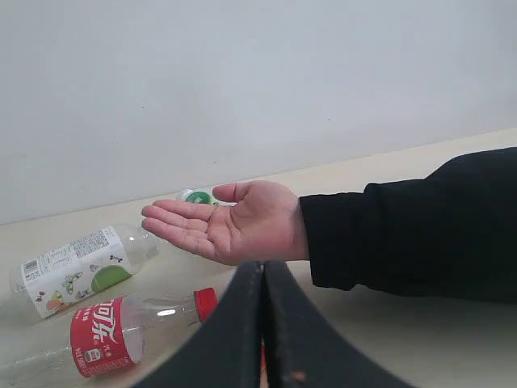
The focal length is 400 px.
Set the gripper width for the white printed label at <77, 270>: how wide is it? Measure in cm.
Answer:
6.6 cm
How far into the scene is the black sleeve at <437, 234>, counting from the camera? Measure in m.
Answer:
0.289 m
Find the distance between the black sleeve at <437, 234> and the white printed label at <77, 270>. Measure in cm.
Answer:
38.0 cm
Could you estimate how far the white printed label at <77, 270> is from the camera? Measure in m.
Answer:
0.458 m
